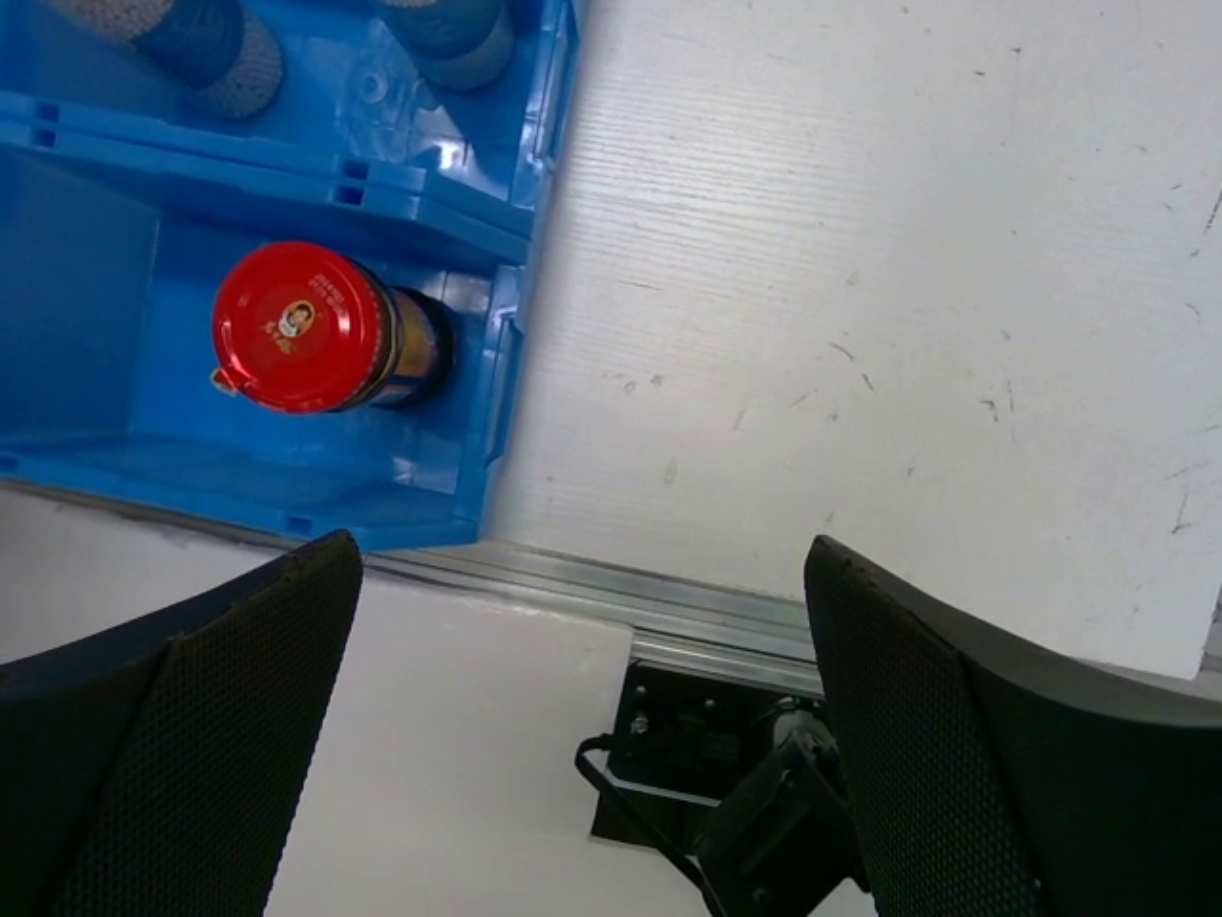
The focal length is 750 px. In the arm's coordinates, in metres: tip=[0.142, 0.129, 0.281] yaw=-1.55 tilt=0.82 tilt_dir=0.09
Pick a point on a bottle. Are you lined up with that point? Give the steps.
Bottle: pixel (214, 46)
Where the gripper would land, going straight down: (639, 466)
Offset right in the picture ≈ -0.203 m
Offset up in the picture ≈ 0.205 m
Picture right, in the arm's axes = (cos(yaw), sin(yaw)) = (cos(-1.55), sin(-1.55)) = (0.021, -1.000)
Picture up, in the arm's axes = (-sin(yaw), cos(yaw)) = (1.000, 0.021)
Move = offset right × picture right + offset up × picture up = -0.203 × (0.021, -1.000) + 0.205 × (1.000, 0.021) = (0.201, 0.207) m
New position = tip + move = (0.142, 0.129) + (0.201, 0.207) = (0.343, 0.336) m
Distance to move = √(0.201² + 0.207²) = 0.289 m
Lined up (within 0.02 m)? 0.289 ≥ 0.02, so no
